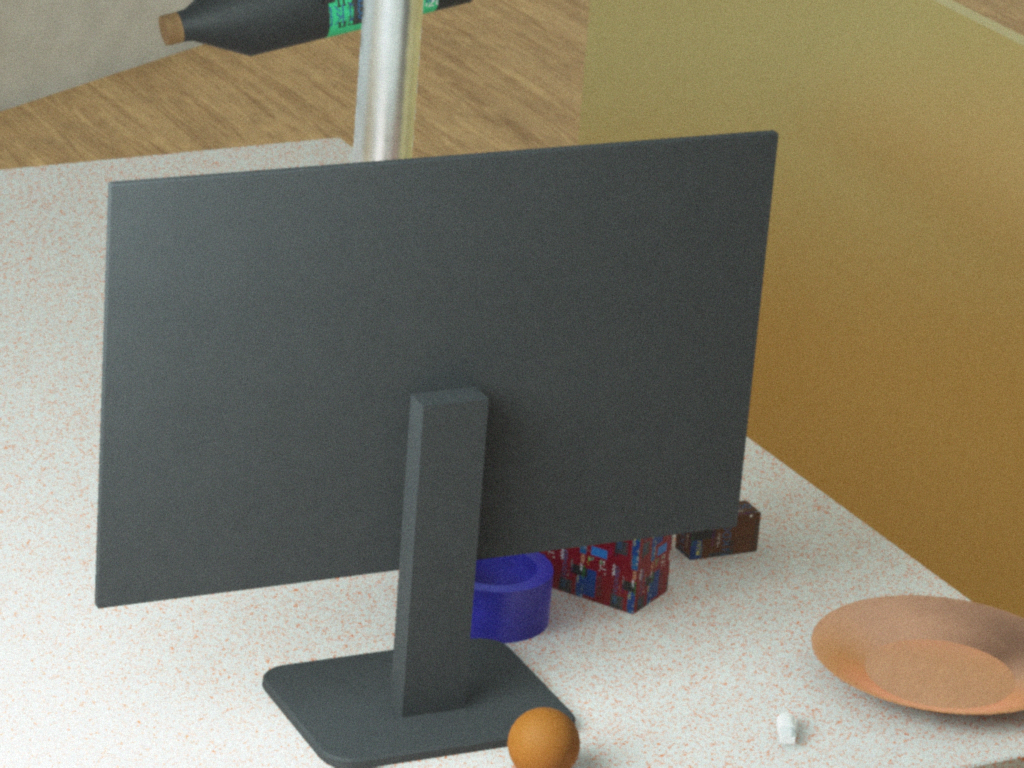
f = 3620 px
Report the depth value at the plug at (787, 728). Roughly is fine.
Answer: Approximately 10 ft.
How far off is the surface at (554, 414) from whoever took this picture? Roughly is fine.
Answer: Approximately 9 ft.
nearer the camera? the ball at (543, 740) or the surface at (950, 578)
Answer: The ball at (543, 740).
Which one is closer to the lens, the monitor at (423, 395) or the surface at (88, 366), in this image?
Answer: The monitor at (423, 395).
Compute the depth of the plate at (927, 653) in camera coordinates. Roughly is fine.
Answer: Approximately 10 ft.
